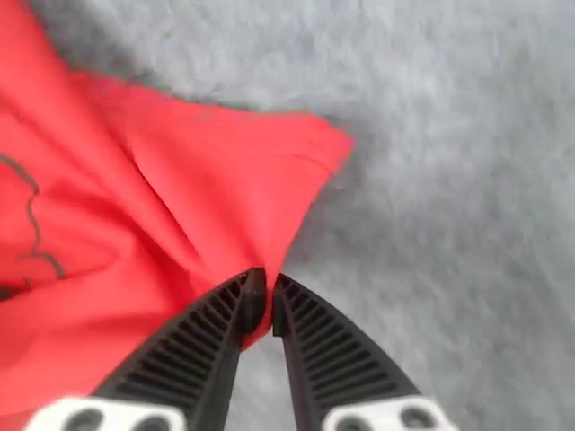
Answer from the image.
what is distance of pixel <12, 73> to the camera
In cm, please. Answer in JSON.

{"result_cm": 14.9}

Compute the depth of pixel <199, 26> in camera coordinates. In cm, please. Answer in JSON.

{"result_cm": 17.1}

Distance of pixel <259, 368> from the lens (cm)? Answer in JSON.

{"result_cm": 18.3}

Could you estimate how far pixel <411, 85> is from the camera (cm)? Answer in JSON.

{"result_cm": 17.6}

